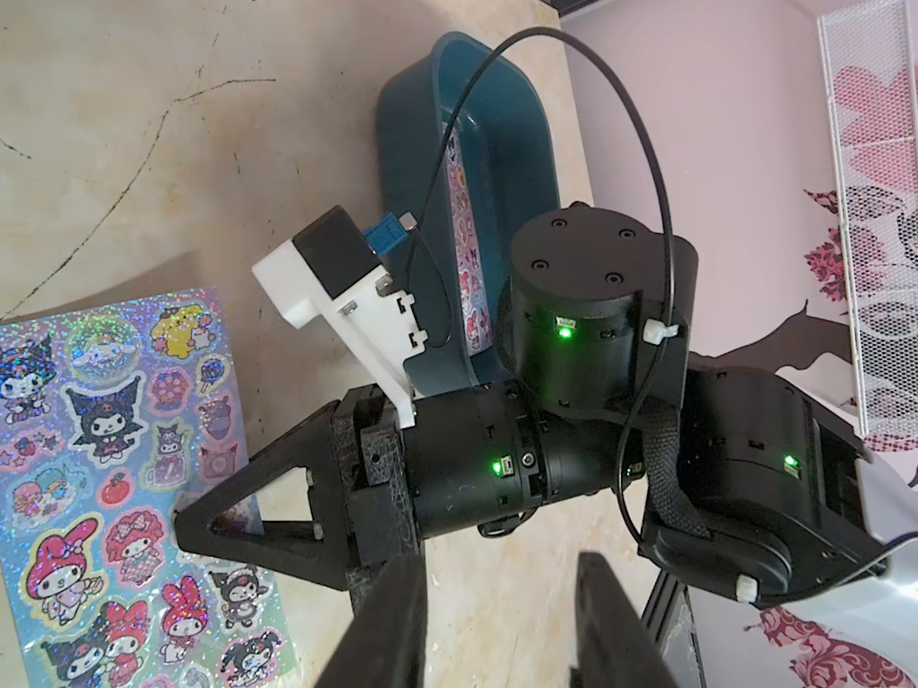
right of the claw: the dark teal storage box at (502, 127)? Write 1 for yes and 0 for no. 1
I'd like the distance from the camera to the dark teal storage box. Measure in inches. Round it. ~19 inches
